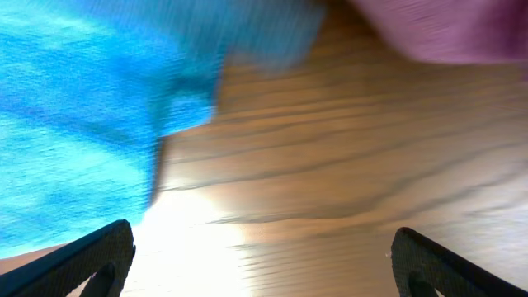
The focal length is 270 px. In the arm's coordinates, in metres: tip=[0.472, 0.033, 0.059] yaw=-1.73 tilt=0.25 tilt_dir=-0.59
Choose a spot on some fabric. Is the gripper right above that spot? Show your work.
Fabric: pixel (446, 31)
Where the gripper would land: (249, 182)
Error right in the picture ≈ 0.083 m
Error up in the picture ≈ 0.079 m
Picture right, in the arm's axes = (cos(yaw), sin(yaw)) = (cos(-1.73), sin(-1.73)) = (-0.159, -0.987)
Picture up, in the arm's axes = (-sin(yaw), cos(yaw)) = (0.987, -0.159)
Move = error right · picture right + error up · picture up = 0.083 · (-0.159, -0.987) + 0.079 · (0.987, -0.159) = (0.065, -0.094) m
Goal = tip + move = (0.472, 0.033) + (0.065, -0.094) = (0.537, -0.061) m
Length of the move = √(0.065² + (-0.094)²) = 0.114 m
Lined up (within 0.02 m)? 0.114 ≥ 0.02, so no
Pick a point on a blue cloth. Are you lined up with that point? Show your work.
Blue cloth: pixel (110, 62)
Where the gripper would land: (249, 182)
Error right in the picture ≈ -0.073 m
Error up in the picture ≈ 0.068 m
Picture right, in the arm's axes = (cos(yaw), sin(yaw)) = (cos(-1.73), sin(-1.73)) = (-0.159, -0.987)
Picture up, in the arm's axes = (-sin(yaw), cos(yaw)) = (0.987, -0.159)
Move = error right · picture right + error up · picture up = -0.073 · (-0.159, -0.987) + 0.068 · (0.987, -0.159) = (0.079, 0.061) m
Goal = tip + move = (0.472, 0.033) + (0.079, 0.061) = (0.551, 0.094) m
Length of the move = √(0.079² + 0.061²) = 0.100 m
Lined up (within 0.02 m)? 0.100 ≥ 0.02, so no
